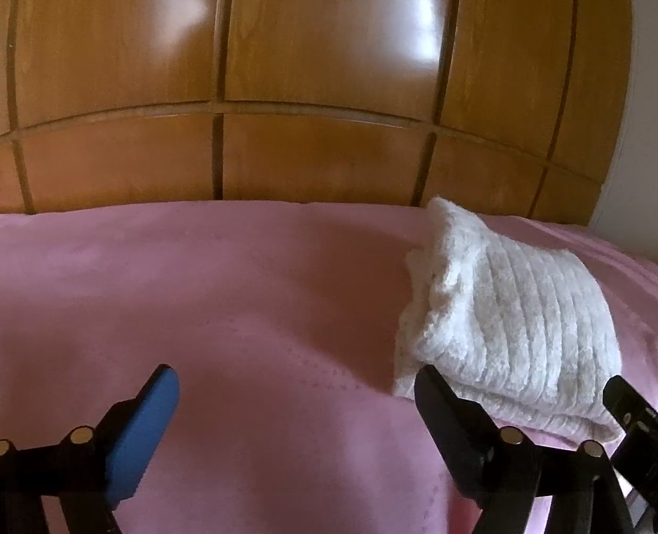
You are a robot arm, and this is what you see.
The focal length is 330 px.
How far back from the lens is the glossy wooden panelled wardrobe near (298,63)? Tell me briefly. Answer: Its depth is about 460 millimetres.
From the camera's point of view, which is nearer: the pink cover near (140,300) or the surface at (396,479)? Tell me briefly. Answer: The surface at (396,479) is closest.
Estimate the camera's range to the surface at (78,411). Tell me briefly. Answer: Estimated at 165 millimetres.
